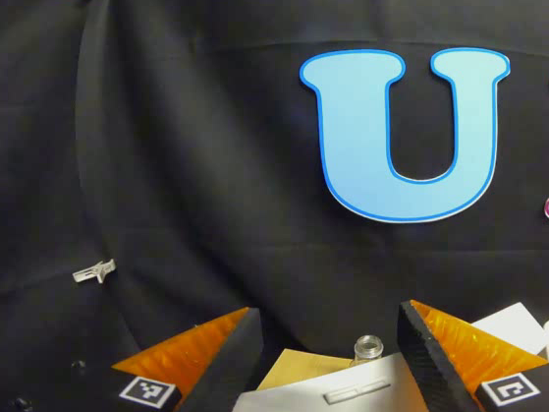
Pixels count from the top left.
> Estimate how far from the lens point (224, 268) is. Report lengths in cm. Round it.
Around 62 cm.
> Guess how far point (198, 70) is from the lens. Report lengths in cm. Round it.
Around 50 cm.
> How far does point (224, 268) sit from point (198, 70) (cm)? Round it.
Around 43 cm.
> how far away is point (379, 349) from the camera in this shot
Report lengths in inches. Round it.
Around 15 in.
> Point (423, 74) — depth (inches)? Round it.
Around 15 in.
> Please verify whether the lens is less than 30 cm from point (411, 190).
No.
